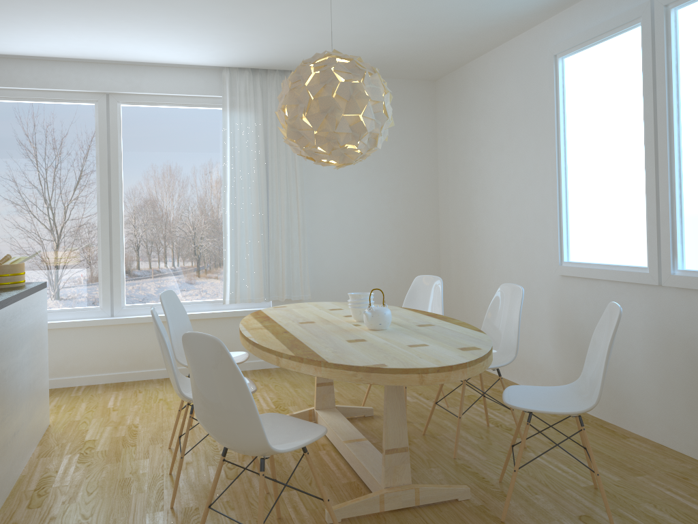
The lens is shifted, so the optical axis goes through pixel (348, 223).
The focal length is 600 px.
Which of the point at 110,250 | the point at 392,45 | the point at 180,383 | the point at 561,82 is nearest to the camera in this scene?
the point at 180,383

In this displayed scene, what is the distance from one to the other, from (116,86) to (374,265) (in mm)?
2806

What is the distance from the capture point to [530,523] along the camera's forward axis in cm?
253

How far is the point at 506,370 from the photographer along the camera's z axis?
490 cm

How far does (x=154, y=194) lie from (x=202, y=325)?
123 centimetres

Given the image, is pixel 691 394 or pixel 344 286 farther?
pixel 344 286

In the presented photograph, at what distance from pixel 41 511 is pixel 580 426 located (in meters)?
2.50

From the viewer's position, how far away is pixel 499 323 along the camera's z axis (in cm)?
365

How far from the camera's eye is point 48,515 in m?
2.71

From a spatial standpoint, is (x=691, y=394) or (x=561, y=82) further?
(x=561, y=82)

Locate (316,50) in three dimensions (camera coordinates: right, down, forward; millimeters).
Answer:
(-263, -1406, 4905)

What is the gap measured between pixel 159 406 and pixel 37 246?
1.80m

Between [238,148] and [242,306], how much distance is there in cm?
142

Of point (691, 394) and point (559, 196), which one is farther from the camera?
point (559, 196)

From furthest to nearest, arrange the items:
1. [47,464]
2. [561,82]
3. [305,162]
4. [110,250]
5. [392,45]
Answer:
[305,162] → [110,250] → [392,45] → [561,82] → [47,464]

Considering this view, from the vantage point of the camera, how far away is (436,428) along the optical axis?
3.75 metres

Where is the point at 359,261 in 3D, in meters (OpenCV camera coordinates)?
(0.10, 0.36, 5.76)

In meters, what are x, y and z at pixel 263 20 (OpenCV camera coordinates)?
(-0.59, -1.40, 4.16)

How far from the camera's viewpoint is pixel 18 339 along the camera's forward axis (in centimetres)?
321

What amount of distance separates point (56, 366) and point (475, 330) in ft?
12.0

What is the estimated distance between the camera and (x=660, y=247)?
3329 mm

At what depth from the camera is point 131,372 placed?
16.8 feet

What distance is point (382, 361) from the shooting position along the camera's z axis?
2.37 metres
